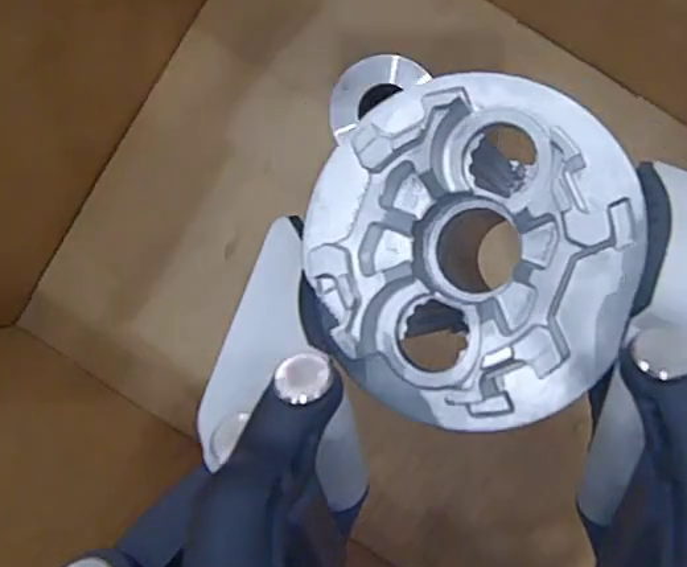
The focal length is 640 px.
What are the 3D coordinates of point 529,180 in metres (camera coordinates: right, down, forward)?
(0.027, -0.014, 0.092)

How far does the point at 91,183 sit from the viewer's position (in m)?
0.290

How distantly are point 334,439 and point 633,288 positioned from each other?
4.7 cm

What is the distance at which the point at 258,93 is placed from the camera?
27.3 centimetres

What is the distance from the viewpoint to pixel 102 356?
0.302 meters

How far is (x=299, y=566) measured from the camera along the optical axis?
80 millimetres

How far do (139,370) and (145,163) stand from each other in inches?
3.40

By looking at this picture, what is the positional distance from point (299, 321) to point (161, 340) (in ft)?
0.677

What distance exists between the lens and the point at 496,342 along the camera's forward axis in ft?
0.310

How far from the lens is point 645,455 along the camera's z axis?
7.7 cm

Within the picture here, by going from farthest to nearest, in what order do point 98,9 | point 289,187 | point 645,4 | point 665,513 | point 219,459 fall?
point 289,187
point 98,9
point 645,4
point 219,459
point 665,513

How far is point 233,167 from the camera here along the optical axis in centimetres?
27.9

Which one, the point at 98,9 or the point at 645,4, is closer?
the point at 645,4

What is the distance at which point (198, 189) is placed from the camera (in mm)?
284

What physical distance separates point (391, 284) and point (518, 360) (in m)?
0.022

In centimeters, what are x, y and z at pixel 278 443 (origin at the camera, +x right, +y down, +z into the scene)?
(-0.8, 2.0, 8.6)

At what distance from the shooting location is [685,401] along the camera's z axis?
7.3 centimetres

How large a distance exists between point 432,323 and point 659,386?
34 millimetres

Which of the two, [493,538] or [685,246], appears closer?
[685,246]

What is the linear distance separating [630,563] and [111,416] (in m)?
0.244

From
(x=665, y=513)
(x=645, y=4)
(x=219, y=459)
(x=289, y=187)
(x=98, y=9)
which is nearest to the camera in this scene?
(x=665, y=513)

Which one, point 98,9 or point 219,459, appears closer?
point 219,459

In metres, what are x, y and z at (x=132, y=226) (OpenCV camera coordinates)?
(-0.088, -0.023, 0.293)
